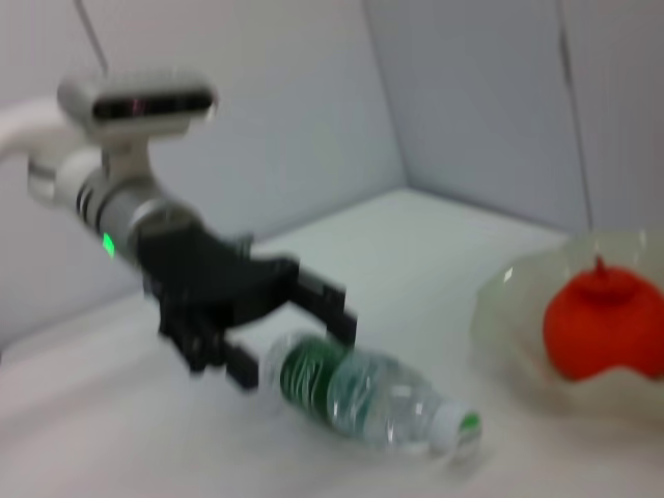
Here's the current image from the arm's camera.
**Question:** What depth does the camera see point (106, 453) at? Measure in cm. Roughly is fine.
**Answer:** 52

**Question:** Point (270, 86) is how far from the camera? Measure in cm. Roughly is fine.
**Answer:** 88

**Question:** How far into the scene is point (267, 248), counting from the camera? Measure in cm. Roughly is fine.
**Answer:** 89

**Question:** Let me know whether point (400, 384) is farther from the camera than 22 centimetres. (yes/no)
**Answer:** Yes

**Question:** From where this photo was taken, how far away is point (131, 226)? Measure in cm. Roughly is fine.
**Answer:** 41

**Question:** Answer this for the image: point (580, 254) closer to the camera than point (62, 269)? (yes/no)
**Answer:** Yes

